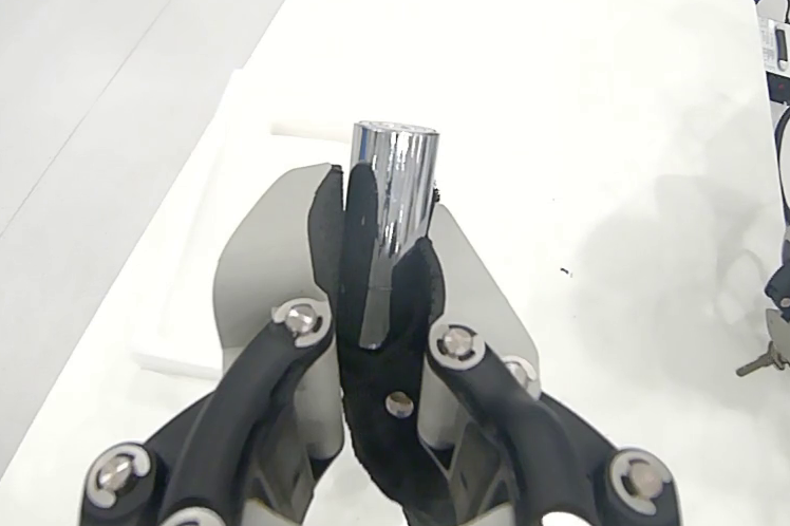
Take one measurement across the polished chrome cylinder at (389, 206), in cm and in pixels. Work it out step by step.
Actual size ≈ 5.2 cm
Edge pixels: (376, 345), (397, 123)
Size in the image = √((397 - 376)² + (345 - 123)²) = 223 px
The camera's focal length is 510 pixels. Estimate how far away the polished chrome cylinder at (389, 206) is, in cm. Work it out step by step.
Distance from the camera = focal length × actual size / size in the image = 510 × 5.2 / 223 = 11.9 cm
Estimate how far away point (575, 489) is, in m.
0.066
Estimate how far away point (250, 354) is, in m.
0.087
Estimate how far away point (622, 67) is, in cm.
60.0
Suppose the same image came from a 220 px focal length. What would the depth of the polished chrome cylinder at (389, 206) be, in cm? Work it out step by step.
Distance from the camera = focal length × actual size / size in the image = 220 × 5.2 / 223 = 5.1 cm
